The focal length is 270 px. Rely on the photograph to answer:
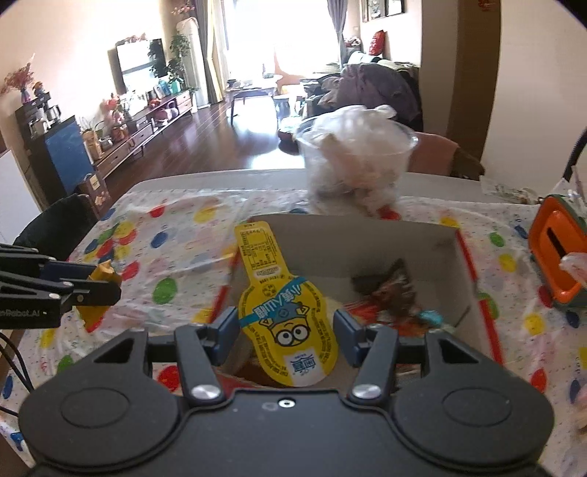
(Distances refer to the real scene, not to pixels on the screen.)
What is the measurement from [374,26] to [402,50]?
124.5 cm

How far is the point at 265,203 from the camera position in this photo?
0.568 m

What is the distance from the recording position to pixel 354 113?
1.352 feet

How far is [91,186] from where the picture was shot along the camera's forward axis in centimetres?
191.3

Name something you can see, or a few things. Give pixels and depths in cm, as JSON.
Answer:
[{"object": "red box", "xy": [367, 235], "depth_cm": 35.0}, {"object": "yellow cartoon snack pack", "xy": [284, 312], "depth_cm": 14.7}]

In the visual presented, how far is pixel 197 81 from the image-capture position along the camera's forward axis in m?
3.855

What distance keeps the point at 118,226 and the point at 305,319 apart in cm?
57.7

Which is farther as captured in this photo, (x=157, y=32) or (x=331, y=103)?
(x=157, y=32)

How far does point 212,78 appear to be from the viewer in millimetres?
4030

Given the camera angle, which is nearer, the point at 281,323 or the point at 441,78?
the point at 281,323

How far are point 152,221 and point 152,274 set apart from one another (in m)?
0.168

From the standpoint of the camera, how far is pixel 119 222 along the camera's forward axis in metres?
0.558

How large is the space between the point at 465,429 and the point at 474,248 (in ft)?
1.641

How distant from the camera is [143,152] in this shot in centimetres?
302.7

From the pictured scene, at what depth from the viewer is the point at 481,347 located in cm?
21.1

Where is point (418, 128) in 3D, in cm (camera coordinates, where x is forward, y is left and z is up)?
(173.7, -97.0, 91.1)

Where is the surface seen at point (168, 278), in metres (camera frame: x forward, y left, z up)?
(0.433, 0.203, -0.047)

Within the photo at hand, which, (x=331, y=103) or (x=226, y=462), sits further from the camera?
(x=331, y=103)
